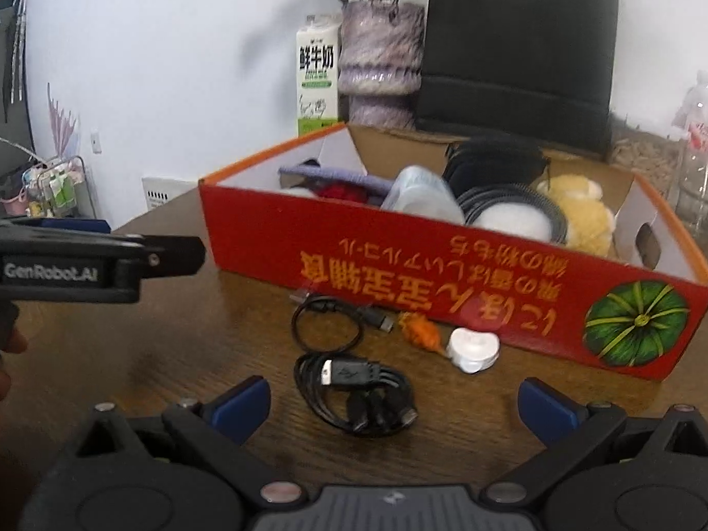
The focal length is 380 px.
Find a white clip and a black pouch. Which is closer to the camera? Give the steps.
White clip: pixel (473, 347), depth ≈ 20.2 cm
Black pouch: pixel (493, 158), depth ≈ 25.7 cm
Depths: 20.2 < 25.7
Closer to the camera: white clip
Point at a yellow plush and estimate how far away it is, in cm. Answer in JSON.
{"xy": [584, 216], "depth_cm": 25.5}
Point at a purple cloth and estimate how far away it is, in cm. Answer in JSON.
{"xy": [333, 173], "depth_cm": 28.9}
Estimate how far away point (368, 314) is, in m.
0.229
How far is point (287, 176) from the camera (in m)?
0.319
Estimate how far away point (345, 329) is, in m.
0.227
